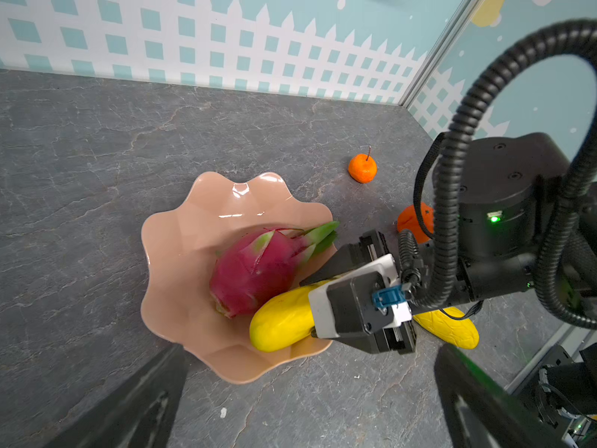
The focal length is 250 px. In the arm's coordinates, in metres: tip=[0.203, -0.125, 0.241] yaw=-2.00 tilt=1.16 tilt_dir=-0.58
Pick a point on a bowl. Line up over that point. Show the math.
Bowl: at (224, 209)
Where the gripper would land: (233, 406)
Offset right in the image: about -0.056 m
Offset up in the image: about 0.213 m
Image right, in the arm's axes = (cos(yaw), sin(yaw)) = (cos(-2.00), sin(-2.00)) = (-0.416, -0.909)
Image up, in the arm's axes = (-sin(yaw), cos(yaw)) = (0.909, -0.416)
Move = offset right * image right + offset up * image up = -0.056 * (-0.416, -0.909) + 0.213 * (0.909, -0.416) = (0.217, -0.038) m
Target = tip + move = (0.203, -0.125) + (0.217, -0.038) = (0.420, -0.163) m
Length of the move = sqrt(0.217^2 + (-0.038)^2) = 0.220 m
Lined up before the move (within 0.02 m)? 0.220 >= 0.02, so no
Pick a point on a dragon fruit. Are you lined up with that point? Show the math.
Dragon fruit: at (256, 268)
Where the gripper would land: (233, 406)
Offset right in the image: about -0.006 m, ignoring height (the point only appears right of the landing spot because of the viewpoint)
Offset up in the image: about 0.108 m
Image right, in the arm's axes = (cos(yaw), sin(yaw)) = (cos(-2.00), sin(-2.00)) = (-0.416, -0.909)
Image up, in the arm's axes = (-sin(yaw), cos(yaw)) = (0.909, -0.416)
Move = offset right * image right + offset up * image up = -0.006 * (-0.416, -0.909) + 0.108 * (0.909, -0.416) = (0.101, -0.039) m
Target = tip + move = (0.203, -0.125) + (0.101, -0.039) = (0.304, -0.164) m
Length of the move = sqrt(0.101^2 + (-0.039)^2) = 0.108 m
Lined up (within 0.02 m)? 0.108 >= 0.02, so no
